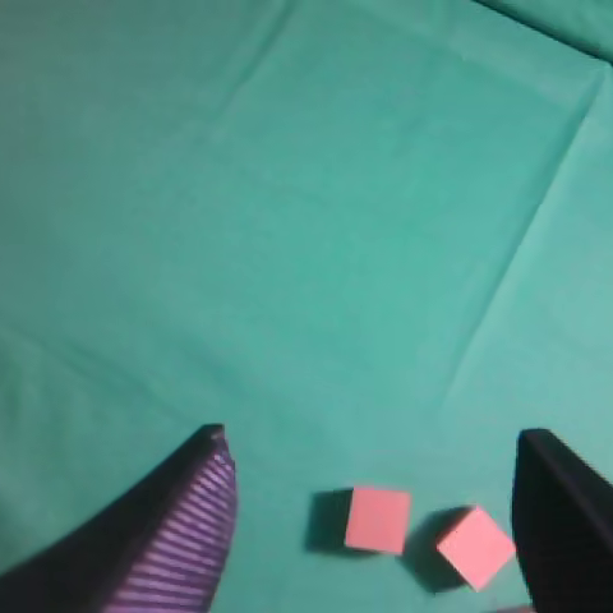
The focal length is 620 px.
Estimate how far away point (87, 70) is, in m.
0.444
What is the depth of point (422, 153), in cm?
42.3
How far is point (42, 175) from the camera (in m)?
0.417
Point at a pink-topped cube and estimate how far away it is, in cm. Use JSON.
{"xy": [378, 516], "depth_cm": 32.0}
